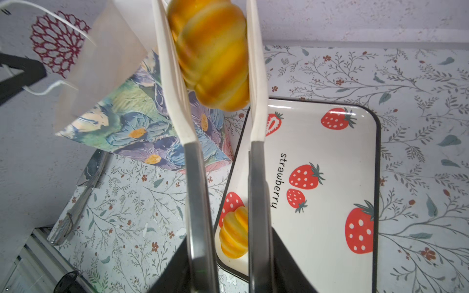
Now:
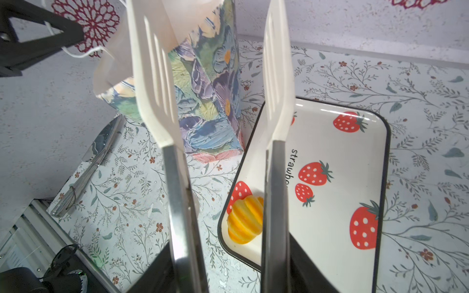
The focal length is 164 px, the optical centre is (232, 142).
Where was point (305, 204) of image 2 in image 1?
[297, 210]
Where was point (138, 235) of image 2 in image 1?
[135, 257]
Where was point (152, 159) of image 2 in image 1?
[144, 177]
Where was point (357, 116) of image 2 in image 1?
[344, 112]
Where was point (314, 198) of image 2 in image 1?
[306, 203]
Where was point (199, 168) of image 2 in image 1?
hidden
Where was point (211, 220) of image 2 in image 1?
hidden
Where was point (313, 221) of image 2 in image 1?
[307, 228]
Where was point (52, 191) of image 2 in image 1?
[52, 218]
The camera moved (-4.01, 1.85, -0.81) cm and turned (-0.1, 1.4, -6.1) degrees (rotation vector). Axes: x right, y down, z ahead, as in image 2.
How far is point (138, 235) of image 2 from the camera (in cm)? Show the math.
Same point in image 1: (135, 257)
Lens distortion: small, but non-square pixels can throw off triangulation
Depth ≈ 37.6 cm
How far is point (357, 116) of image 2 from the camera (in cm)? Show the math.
Same point in image 1: (344, 112)
Lens distortion: small
Without the rotation = (344, 112) rotated by (0.1, -1.4, 6.1) degrees = (341, 124)
Shift in x = 341 − 357 = -16 px
Pixels from centre = 341 − 232 = 109 px
Depth = (focal length × move right − pixels from centre × move ahead) / shift = (164 × (-4.01) − 109 × (-0.81)) / (-16) = (-657.64 − (-88.29)) / (-16) = -569.35 / (-16) = 35.6 cm
